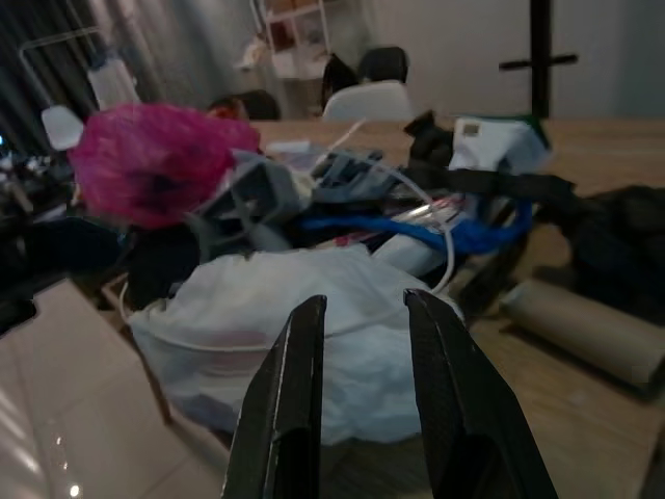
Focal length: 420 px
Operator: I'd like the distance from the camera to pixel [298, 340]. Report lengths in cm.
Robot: Depth: 8.3 cm.
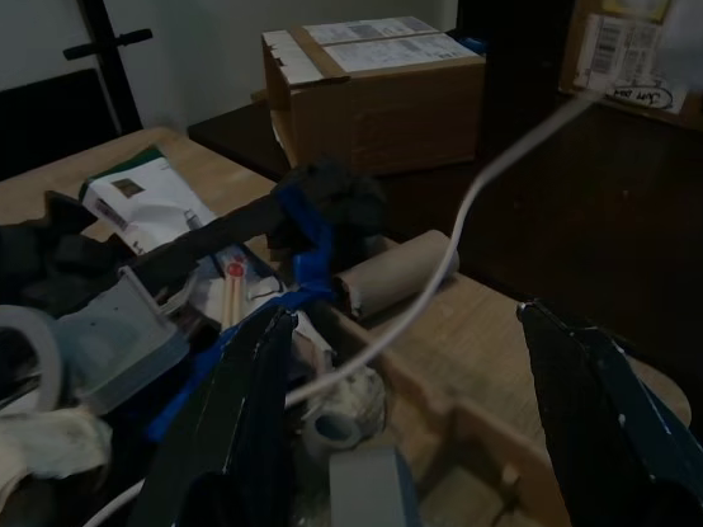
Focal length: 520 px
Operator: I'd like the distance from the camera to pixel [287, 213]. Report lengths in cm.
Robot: Depth: 33.8 cm.
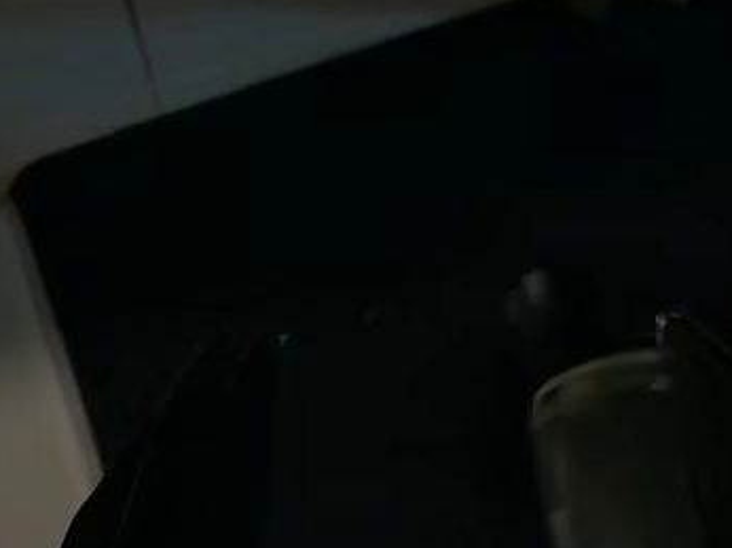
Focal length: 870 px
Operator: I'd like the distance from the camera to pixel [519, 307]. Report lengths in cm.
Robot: Depth: 61.0 cm.
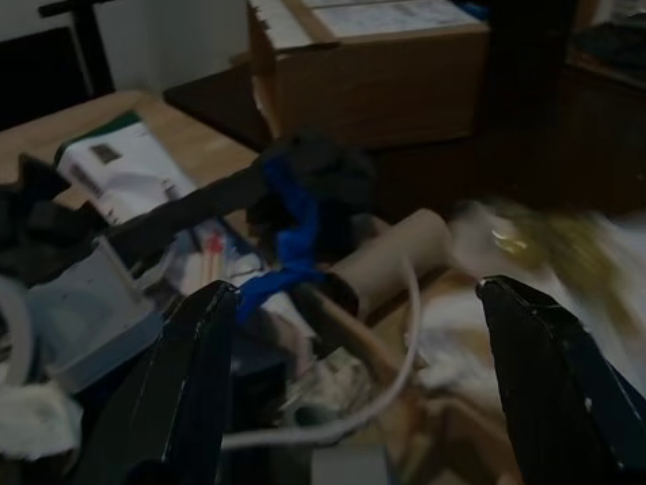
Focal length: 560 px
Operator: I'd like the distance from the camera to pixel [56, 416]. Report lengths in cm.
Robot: Depth: 19.4 cm.
